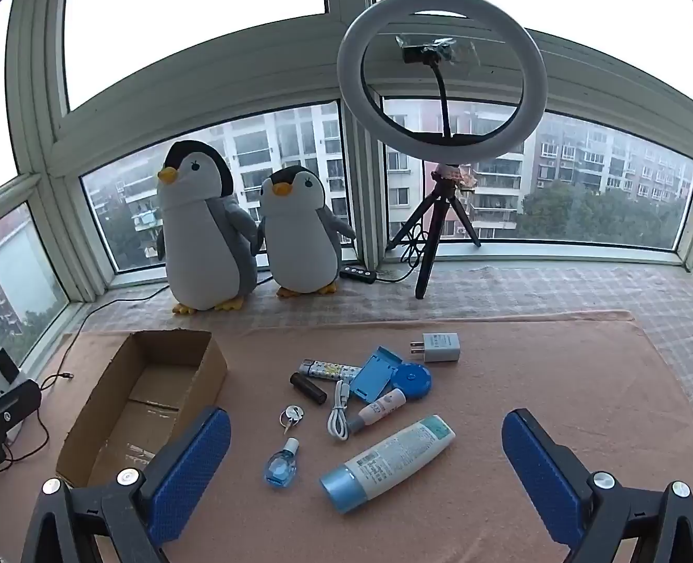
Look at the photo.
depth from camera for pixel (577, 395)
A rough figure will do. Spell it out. thirty-one centimetres
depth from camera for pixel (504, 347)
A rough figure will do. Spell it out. forty centimetres
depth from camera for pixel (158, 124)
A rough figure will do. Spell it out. forty-six centimetres
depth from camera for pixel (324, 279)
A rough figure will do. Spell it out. fifty-four centimetres
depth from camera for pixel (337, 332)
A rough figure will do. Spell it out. forty-seven centimetres
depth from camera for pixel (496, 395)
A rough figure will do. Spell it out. thirty-four centimetres
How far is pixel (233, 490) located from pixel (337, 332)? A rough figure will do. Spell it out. twenty-six centimetres
